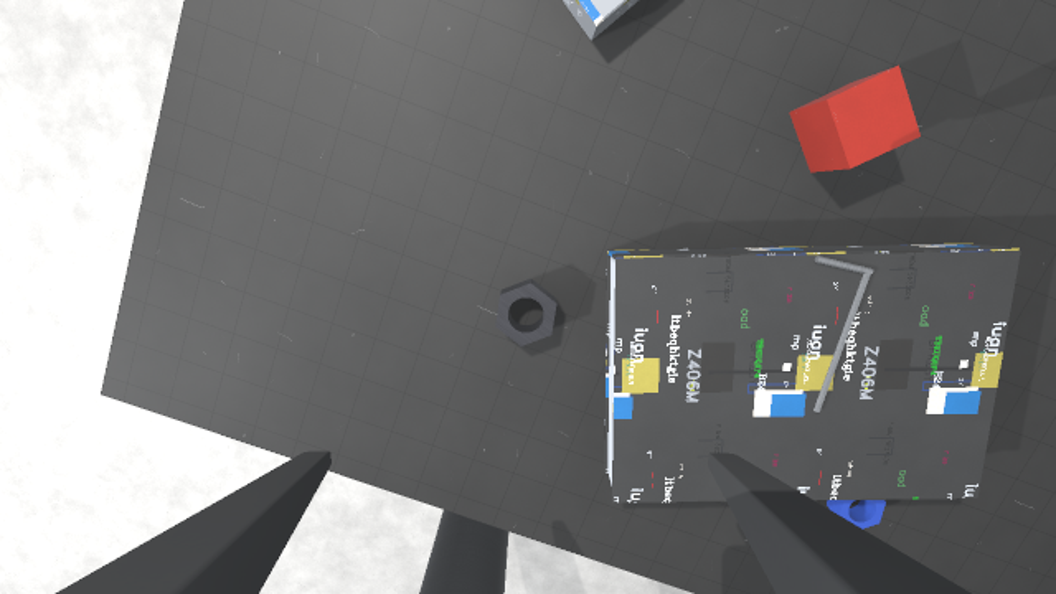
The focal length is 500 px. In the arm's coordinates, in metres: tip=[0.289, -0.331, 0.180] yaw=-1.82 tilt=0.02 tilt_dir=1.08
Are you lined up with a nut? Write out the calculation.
Nut: pixel (518, 329)
Where the gripper would land: (528, 302)
Gap right in the picture: about -0.005 m
Gap up in the picture: about -0.013 m
Picture right, in the arm's axes = (cos(yaw), sin(yaw)) = (cos(-1.82), sin(-1.82)) = (-0.247, -0.969)
Picture up, in the arm's axes = (-sin(yaw), cos(yaw)) = (0.969, -0.247)
Move = gap right * picture right + gap up * picture up = -0.005 * (-0.247, -0.969) + (-0.013) * (0.969, -0.247) = (-0.011, 0.008) m
New position = tip + move = (0.289, -0.331) + (-0.011, 0.008) = (0.278, -0.323) m
Distance to move = sqrt((-0.011)^2 + 0.008^2) = 0.014 m
Lined up (within 0.02 m)? 0.014 < 0.02, so yes
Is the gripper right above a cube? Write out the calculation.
Cube: pixel (855, 122)
Where the gripper would land: (528, 302)
Gap right in the picture: about 0.158 m
Gap up in the picture: about 0.098 m
Picture right, in the arm's axes = (cos(yaw), sin(yaw)) = (cos(-1.82), sin(-1.82)) = (-0.247, -0.969)
Picture up, in the arm's axes = (-sin(yaw), cos(yaw)) = (0.969, -0.247)
Move = gap right * picture right + gap up * picture up = 0.158 * (-0.247, -0.969) + 0.098 * (0.969, -0.247) = (0.056, -0.177) m
New position = tip + move = (0.289, -0.331) + (0.056, -0.177) = (0.345, -0.508) m
Distance to move = sqrt(0.056^2 + (-0.177)^2) = 0.186 m
Lined up (within 0.02 m)? 0.186 >= 0.02, so no
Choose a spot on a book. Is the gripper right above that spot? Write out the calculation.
Book: pixel (773, 355)
Where the gripper would land: (528, 302)
Gap right in the picture: about 0.132 m
Gap up in the picture: about -0.021 m
Picture right, in the arm's axes = (cos(yaw), sin(yaw)) = (cos(-1.82), sin(-1.82)) = (-0.247, -0.969)
Picture up, in the arm's axes = (-sin(yaw), cos(yaw)) = (0.969, -0.247)
Move = gap right * picture right + gap up * picture up = 0.132 * (-0.247, -0.969) + (-0.021) * (0.969, -0.247) = (-0.053, -0.123) m
New position = tip + move = (0.289, -0.331) + (-0.053, -0.123) = (0.236, -0.454) m
Distance to move = sqrt((-0.053)^2 + (-0.123)^2) = 0.134 m
Lined up (within 0.02 m)? 0.134 >= 0.02, so no
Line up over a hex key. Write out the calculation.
Hex key: pixel (847, 324)
Where the gripper would land: (528, 302)
Gap right in the picture: about 0.168 m
Gap up in the picture: about -0.003 m
Picture right, in the arm's axes = (cos(yaw), sin(yaw)) = (cos(-1.82), sin(-1.82)) = (-0.247, -0.969)
Picture up, in the arm's axes = (-sin(yaw), cos(yaw)) = (0.969, -0.247)
Move = gap right * picture right + gap up * picture up = 0.168 * (-0.247, -0.969) + (-0.003) * (0.969, -0.247) = (-0.044, -0.162) m
New position = tip + move = (0.289, -0.331) + (-0.044, -0.162) = (0.245, -0.493) m
Distance to move = sqrt((-0.044)^2 + (-0.162)^2) = 0.168 m
Lined up to begin with (within 0.02 m)? 0.168 >= 0.02, so no
